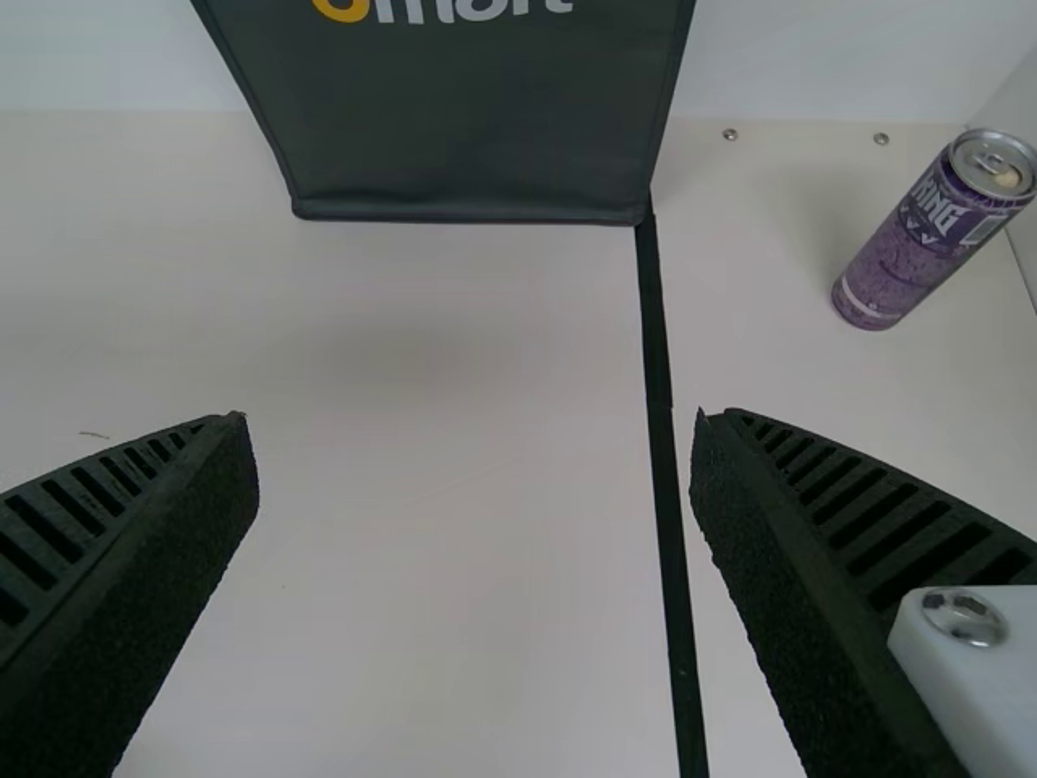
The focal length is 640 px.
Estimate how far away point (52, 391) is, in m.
0.472
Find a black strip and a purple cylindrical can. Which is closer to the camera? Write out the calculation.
Black strip: at (650, 279), depth ≈ 51.8 cm
Purple cylindrical can: at (981, 179), depth ≈ 36.8 cm
Depths: 36.8 < 51.8
Closer to the camera: purple cylindrical can
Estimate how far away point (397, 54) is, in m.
0.404
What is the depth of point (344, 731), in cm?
38.0
